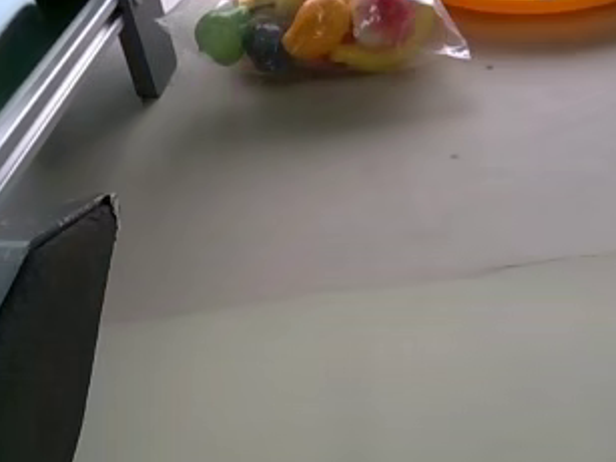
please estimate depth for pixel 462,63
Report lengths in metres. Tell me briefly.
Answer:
Approximately 0.430 metres.
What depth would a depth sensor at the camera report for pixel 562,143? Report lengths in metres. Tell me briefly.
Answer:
Somewhere near 0.362 metres.
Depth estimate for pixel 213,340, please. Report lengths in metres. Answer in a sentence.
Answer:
The depth is 0.303 metres.
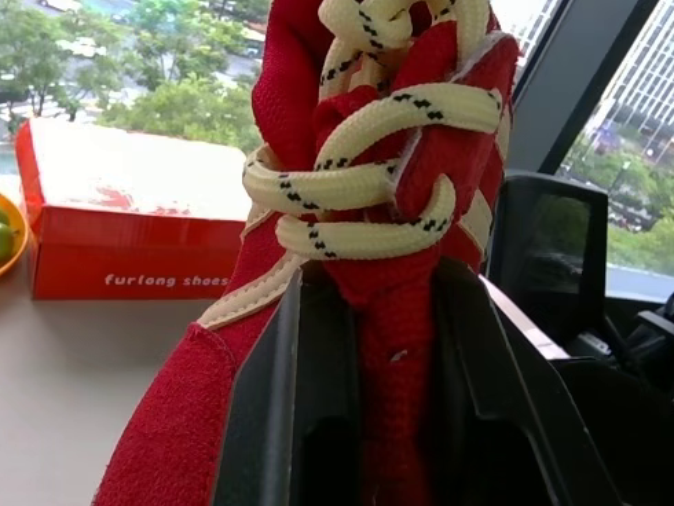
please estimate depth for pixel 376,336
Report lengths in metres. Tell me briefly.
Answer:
Approximately 0.071 metres.
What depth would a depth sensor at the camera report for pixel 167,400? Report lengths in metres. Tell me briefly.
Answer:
Somewhere near 0.091 metres.
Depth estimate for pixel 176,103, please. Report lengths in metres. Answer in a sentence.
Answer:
The depth is 0.964 metres.
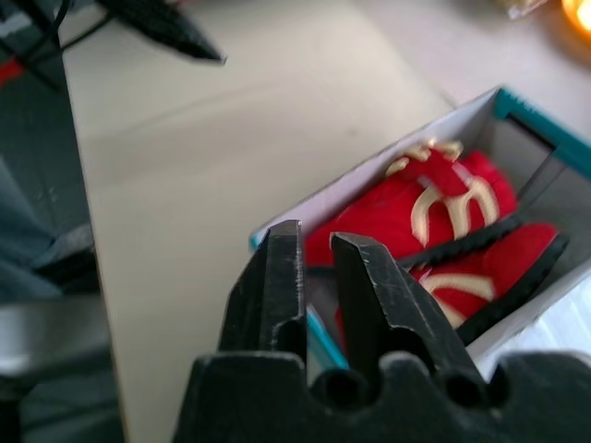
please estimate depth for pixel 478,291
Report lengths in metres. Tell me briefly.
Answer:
Approximately 0.184 metres.
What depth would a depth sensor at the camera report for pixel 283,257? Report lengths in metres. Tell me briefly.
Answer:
Somewhere near 0.075 metres.
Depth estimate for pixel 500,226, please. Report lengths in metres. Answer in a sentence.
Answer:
The depth is 0.195 metres.
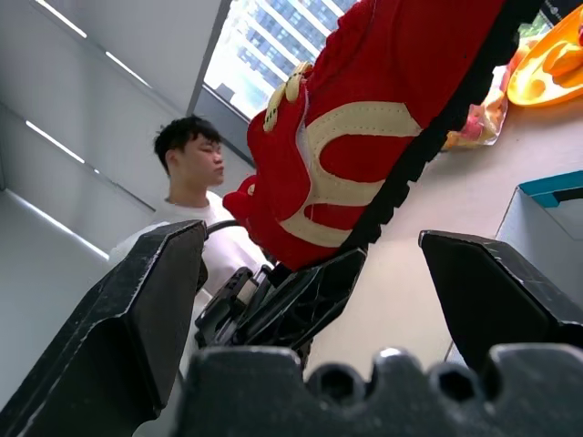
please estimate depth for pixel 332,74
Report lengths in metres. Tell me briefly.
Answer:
Approximately 0.111 metres.
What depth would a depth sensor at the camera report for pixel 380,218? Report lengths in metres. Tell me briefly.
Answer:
Somewhere near 0.123 metres.
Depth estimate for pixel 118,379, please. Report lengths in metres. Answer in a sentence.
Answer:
The depth is 0.060 metres.
